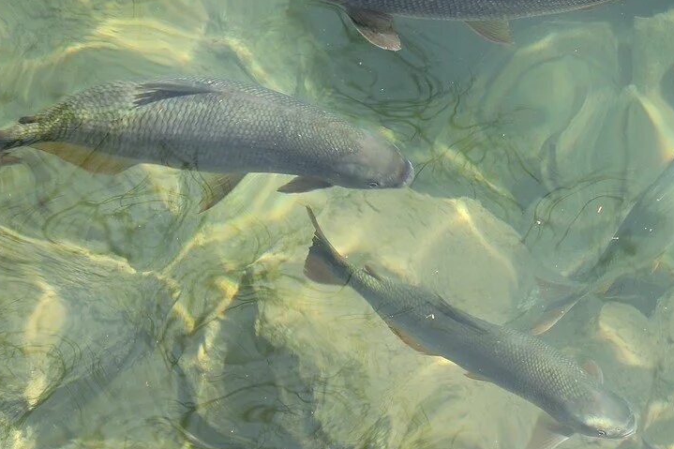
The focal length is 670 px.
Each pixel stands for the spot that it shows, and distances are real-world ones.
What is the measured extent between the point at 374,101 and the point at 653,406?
3.25 m

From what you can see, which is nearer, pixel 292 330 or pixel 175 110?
pixel 175 110

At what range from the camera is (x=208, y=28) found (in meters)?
4.92

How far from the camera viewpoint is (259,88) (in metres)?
3.61

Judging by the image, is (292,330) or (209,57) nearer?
(292,330)

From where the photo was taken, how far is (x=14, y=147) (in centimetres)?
320

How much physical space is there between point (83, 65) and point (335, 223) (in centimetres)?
194

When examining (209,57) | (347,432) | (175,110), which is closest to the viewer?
(175,110)

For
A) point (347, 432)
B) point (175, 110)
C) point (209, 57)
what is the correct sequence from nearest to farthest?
point (175, 110)
point (347, 432)
point (209, 57)

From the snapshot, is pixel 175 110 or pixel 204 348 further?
pixel 204 348

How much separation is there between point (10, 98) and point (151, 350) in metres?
1.87

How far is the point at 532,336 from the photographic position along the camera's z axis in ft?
14.9

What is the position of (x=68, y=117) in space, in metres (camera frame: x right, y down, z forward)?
(-1.29, -0.52, 3.31)

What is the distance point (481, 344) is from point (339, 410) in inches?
35.9

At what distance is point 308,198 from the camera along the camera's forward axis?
15.2 ft

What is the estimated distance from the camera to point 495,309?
4.89 metres

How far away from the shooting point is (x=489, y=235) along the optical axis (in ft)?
16.6

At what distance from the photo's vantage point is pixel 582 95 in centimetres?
575

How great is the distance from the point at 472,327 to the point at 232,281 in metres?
1.50

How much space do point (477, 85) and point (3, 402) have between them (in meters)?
3.99

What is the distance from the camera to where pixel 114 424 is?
13.1 ft

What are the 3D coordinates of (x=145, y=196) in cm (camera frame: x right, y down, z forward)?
(-118, -19, 429)

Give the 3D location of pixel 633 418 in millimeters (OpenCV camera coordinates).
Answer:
(1891, 1232, 4230)
